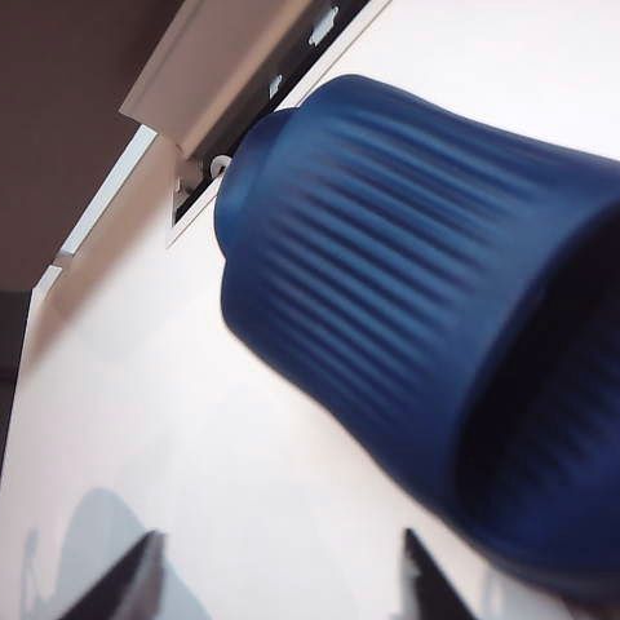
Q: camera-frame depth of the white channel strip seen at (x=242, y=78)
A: approx. 450 mm
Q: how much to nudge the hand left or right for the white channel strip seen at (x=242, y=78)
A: left 73 mm
